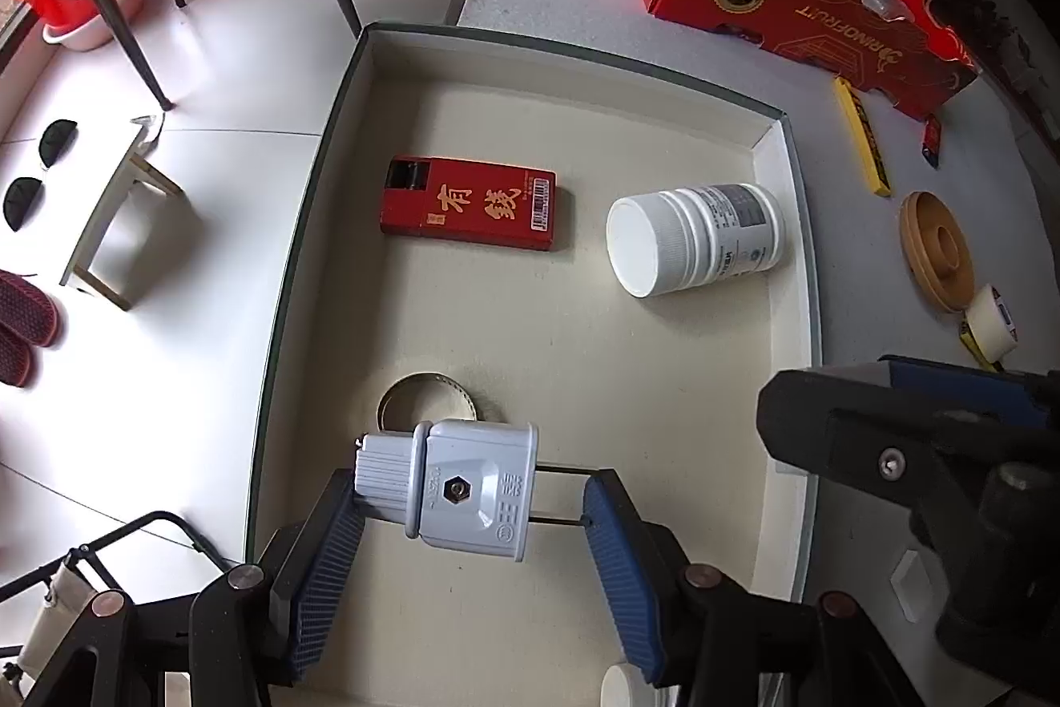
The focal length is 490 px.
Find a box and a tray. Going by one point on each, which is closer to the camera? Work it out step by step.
Box: at (478, 202), depth ~ 18.6 cm
Tray: at (456, 658), depth ~ 16.5 cm
Comparison: 16.5 < 18.6
Closer: tray
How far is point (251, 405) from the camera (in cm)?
69.5
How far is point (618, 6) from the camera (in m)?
0.24
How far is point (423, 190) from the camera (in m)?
0.19
